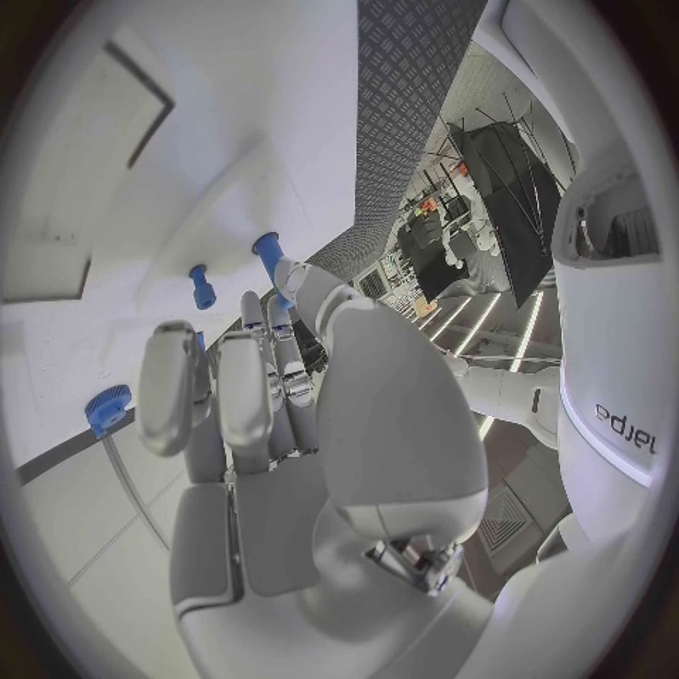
depth of pixel [198, 231]	7.8 centimetres
nearer the camera, pixel [338, 187] or pixel [198, 252]	pixel [198, 252]
farther item, the peg near [266, 251] vs pixel [350, 212]	pixel [350, 212]
